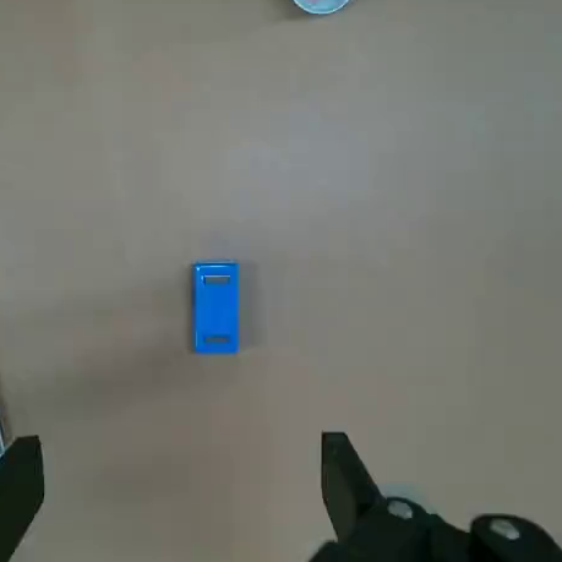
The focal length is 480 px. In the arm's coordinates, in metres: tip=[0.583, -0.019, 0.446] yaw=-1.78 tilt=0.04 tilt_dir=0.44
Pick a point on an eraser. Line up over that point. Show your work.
Eraser: pixel (213, 306)
Spot straight below the gripper: (214, 288)
Gap right in the picture ~ -0.002 m
Gap up in the picture ~ -0.022 m
Picture right, in the arm's axes = (cos(yaw), sin(yaw)) = (cos(-1.78), sin(-1.78)) = (-0.208, -0.978)
Picture up, in the arm's axes = (-sin(yaw), cos(yaw)) = (0.978, -0.208)
Move = gap right * picture right + gap up * picture up = -0.002 * (-0.208, -0.978) + (-0.022) * (0.978, -0.208) = (-0.021, 0.007) m
New position = tip + move = (0.583, -0.019) + (-0.021, 0.007) = (0.562, -0.012) m
Length of the move = sqrt((-0.021)**2 + 0.007**2) = 0.022 m
Already lined up (within 0.02 m)? 0.022 >= 0.02, so no
